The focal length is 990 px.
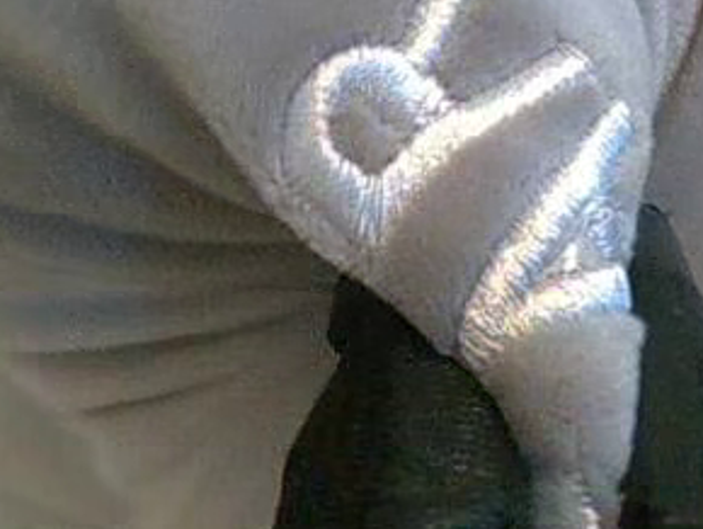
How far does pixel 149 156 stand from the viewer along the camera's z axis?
8.6cm

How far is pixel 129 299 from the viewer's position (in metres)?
0.112

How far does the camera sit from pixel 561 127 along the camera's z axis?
0.067 m

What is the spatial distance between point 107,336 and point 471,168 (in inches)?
2.57

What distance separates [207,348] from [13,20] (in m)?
0.049

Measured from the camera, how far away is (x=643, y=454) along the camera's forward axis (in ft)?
0.198

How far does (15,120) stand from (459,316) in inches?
1.86

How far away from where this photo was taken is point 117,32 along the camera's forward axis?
0.254 feet

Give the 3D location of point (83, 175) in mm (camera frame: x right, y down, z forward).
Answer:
(-25, -8, 94)

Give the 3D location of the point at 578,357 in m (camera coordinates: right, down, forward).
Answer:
(0.014, 0.006, 0.063)

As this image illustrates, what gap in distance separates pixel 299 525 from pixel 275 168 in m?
0.024

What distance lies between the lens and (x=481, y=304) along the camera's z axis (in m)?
0.065

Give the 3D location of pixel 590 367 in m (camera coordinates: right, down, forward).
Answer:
(0.015, 0.007, 0.062)

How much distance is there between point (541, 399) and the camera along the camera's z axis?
6.3 centimetres

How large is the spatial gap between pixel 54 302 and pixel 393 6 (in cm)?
6.1

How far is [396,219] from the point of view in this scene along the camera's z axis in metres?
0.066

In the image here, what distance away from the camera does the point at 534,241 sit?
6.5 cm

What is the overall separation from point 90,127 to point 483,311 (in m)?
0.041
